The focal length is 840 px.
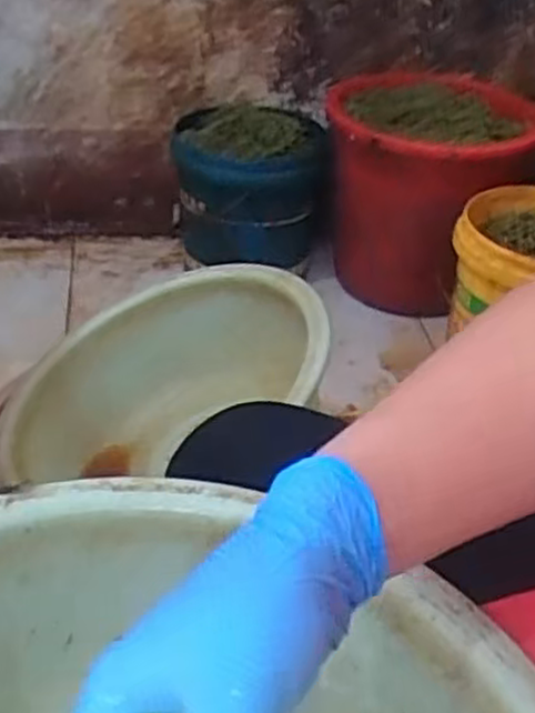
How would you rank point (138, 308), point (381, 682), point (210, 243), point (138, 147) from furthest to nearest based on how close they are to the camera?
point (138, 147), point (210, 243), point (138, 308), point (381, 682)

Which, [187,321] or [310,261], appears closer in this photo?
[187,321]

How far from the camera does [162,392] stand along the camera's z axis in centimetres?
104.1

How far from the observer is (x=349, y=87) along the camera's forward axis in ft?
4.900

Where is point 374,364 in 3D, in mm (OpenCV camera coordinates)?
(170, 14, 1334)

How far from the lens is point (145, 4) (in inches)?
55.55

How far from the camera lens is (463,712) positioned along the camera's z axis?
37.0 centimetres

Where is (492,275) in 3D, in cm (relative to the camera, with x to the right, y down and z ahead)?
(30.1, -10.7, 112.6)

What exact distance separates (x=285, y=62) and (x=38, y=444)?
85.2 cm

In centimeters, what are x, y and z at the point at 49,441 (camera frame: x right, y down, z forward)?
(-26.6, 10.4, 102.6)

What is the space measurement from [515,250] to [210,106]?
0.632 meters

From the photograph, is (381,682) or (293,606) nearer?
(293,606)

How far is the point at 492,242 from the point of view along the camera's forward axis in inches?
45.80

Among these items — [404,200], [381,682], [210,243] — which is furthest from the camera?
[210,243]

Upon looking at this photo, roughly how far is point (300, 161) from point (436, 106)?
0.750 feet

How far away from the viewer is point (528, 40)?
152.7 centimetres

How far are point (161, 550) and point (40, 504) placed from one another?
0.224ft

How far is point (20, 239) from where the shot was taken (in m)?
1.596

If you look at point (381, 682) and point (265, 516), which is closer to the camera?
point (265, 516)

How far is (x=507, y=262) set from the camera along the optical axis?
1.132m

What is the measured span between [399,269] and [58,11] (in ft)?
2.235

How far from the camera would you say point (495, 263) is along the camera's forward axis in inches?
44.57

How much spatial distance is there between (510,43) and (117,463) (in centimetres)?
107.1
